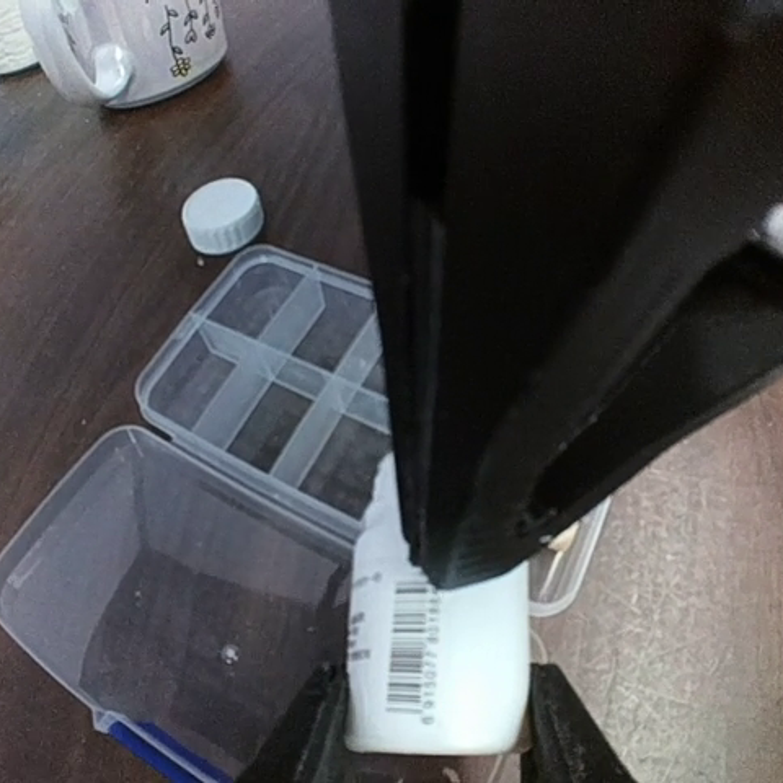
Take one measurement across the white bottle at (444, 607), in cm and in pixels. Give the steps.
Real span ≈ 2.9 cm
Endpoints: (350, 603), (526, 611)
Span in pixels = √((526 − 350)² + (611 − 603)²) = 176 px
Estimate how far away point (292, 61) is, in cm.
25.9
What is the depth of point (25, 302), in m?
0.176
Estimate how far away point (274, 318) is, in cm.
16.1
